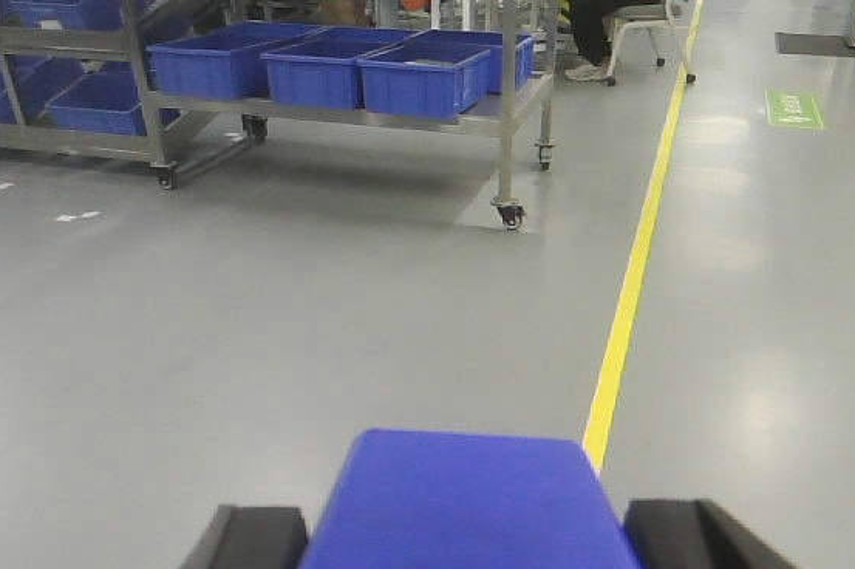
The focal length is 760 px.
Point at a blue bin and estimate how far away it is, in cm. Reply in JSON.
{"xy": [432, 81], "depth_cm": 245.6}
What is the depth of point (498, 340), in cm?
208.6
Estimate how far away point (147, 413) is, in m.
1.810
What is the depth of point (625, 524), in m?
0.108
